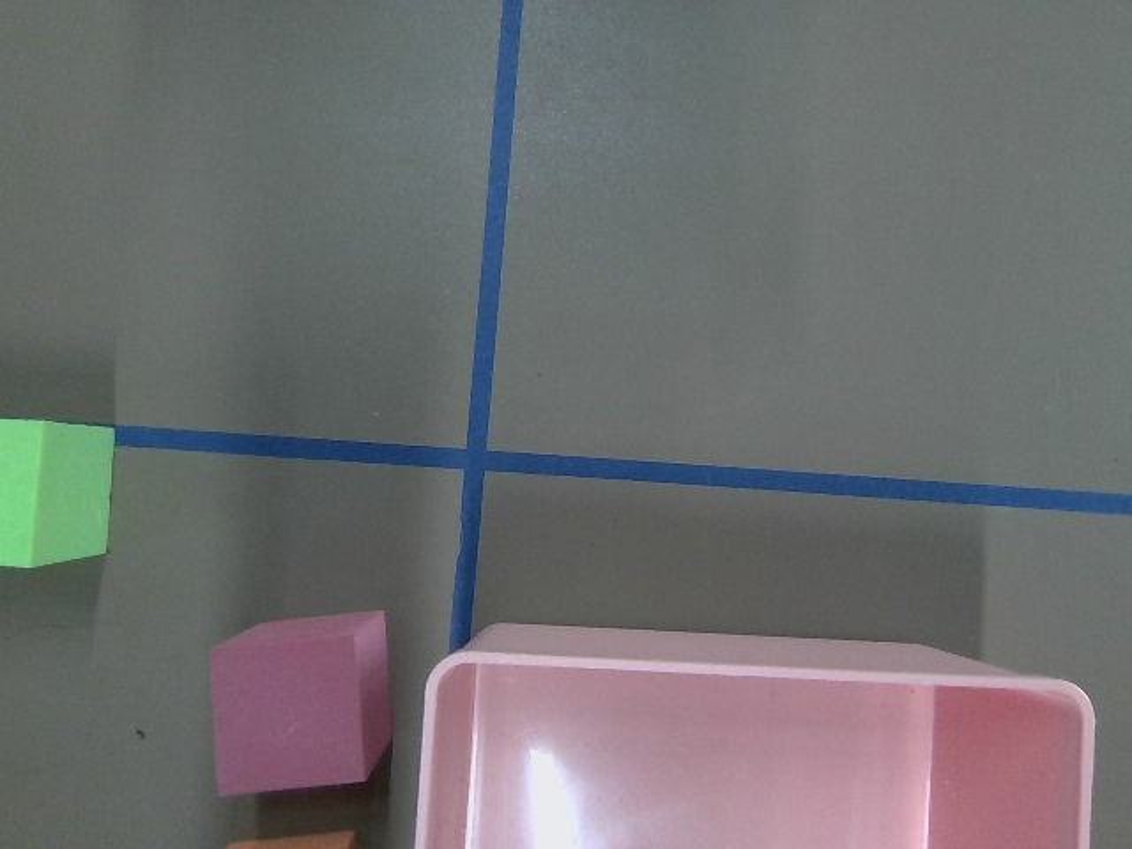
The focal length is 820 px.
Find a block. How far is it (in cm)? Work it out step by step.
Location: (57, 467)
Edges: (57, 423), (57, 561)
Size in pixels = 561 − 423 = 138 px
True size ≈ 6.0 cm
Depth = focal length × true size / size in pixels = 820 × 6.0 / 138 = 35.7 cm
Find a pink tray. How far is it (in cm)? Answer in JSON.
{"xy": [575, 738], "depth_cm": 39.8}
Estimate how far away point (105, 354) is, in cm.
40.0
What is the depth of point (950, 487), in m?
0.412
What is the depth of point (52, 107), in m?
0.404
